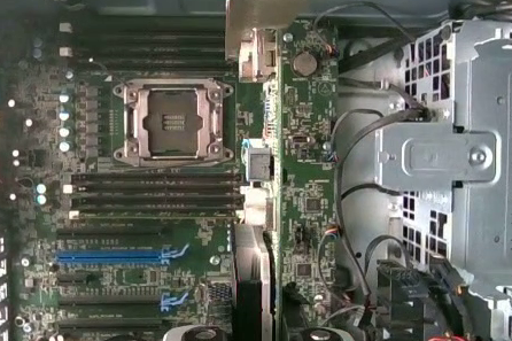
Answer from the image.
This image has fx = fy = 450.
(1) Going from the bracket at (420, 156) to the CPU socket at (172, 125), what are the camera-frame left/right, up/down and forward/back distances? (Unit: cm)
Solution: 19 cm left, 3 cm up, 7 cm forward
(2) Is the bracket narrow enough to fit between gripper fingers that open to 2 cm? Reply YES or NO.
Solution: NO
